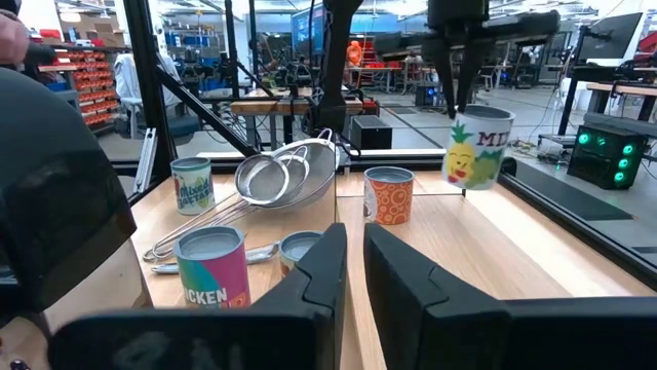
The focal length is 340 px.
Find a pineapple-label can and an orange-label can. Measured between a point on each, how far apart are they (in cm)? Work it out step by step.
Pineapple-label can: at (475, 147), depth: about 39.2 cm
Orange-label can: at (390, 193), depth: about 41.6 cm
Gap across the image: about 11.1 cm
Depth gap = 41.6 - 39.2 = 2.4 cm
Total distance = sqrt(gap across the image^2 + depth gap^2) = sqrt(11.1^2 + 2.4^2) = 11.4 cm
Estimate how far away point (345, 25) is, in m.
0.616
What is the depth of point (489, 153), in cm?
39.3
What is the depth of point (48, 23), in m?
3.622
